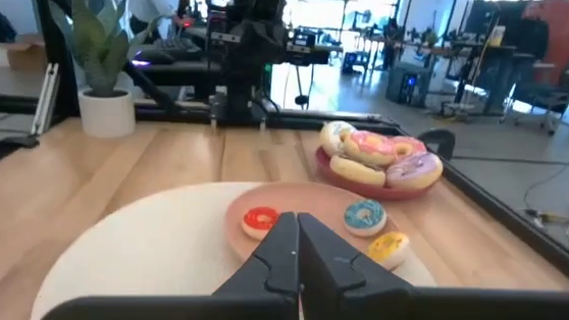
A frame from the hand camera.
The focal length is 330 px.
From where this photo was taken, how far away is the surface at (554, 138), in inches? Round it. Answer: 154 in
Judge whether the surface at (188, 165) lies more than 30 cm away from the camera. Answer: Yes
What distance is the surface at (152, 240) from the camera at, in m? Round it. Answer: 0.34 m
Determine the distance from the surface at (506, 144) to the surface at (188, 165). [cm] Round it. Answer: 398 cm
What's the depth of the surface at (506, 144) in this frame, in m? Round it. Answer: 3.62 m
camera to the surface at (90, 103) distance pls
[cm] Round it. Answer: 57 cm
